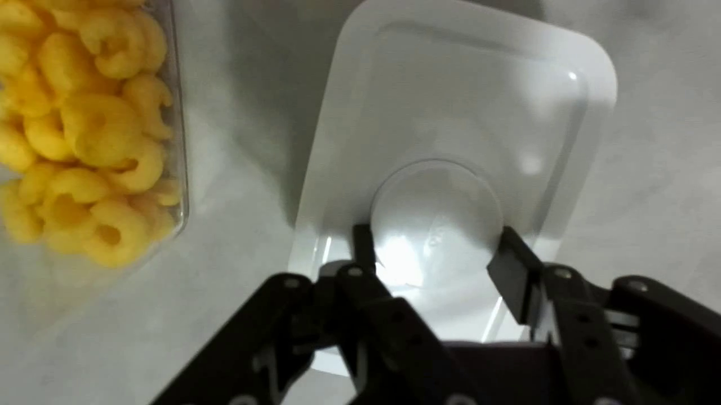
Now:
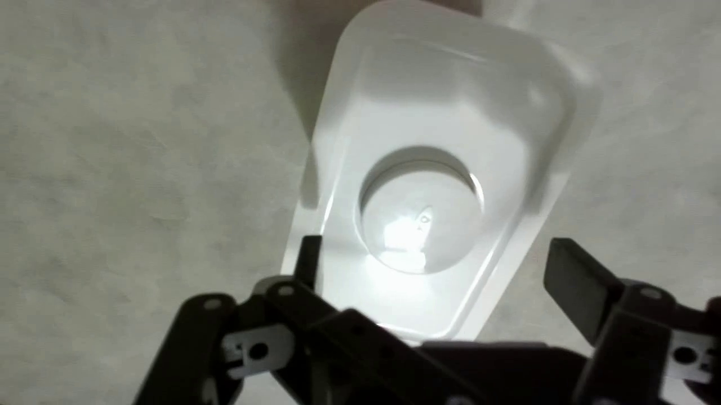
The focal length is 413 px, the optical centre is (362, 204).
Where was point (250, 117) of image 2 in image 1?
out of view
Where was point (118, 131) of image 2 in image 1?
out of view
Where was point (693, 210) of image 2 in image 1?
[618, 51]
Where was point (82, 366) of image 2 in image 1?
out of view
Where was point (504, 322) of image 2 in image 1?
hidden
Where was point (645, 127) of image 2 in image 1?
out of view
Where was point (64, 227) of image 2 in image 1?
out of view
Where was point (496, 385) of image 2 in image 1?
on the gripper
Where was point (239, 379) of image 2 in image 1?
on the gripper
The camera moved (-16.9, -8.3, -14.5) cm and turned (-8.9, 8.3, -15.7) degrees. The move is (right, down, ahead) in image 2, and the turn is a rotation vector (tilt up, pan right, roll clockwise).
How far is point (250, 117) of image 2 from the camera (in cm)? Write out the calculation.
In image 1: out of view, so can't triangulate
Depth by eye ≈ 33.5 cm
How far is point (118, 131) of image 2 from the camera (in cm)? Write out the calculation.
In image 1: out of view, so can't triangulate
Depth by eye ≈ 34.3 cm
